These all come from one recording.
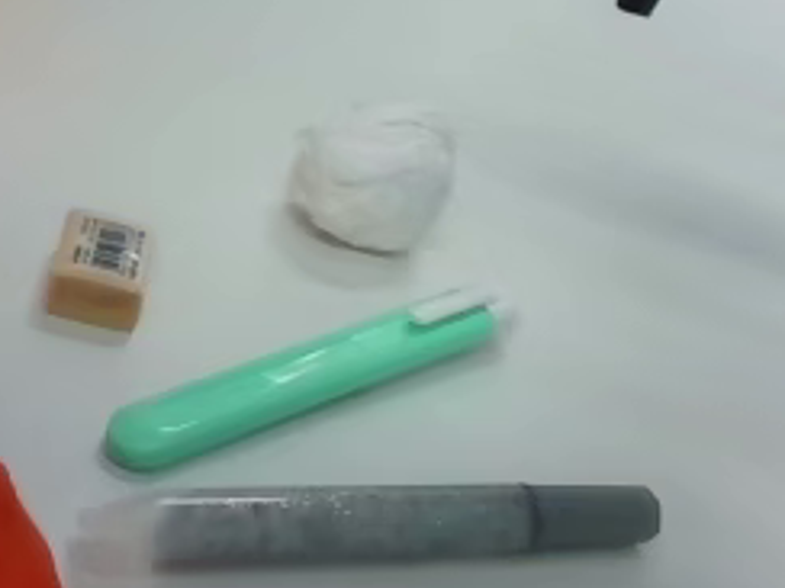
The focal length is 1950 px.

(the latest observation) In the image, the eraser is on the left.
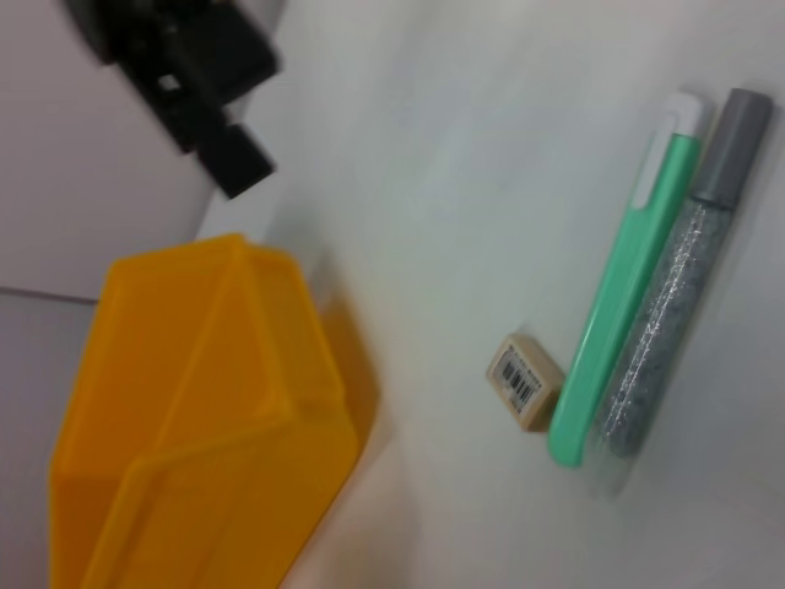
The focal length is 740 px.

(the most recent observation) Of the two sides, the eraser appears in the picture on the right.
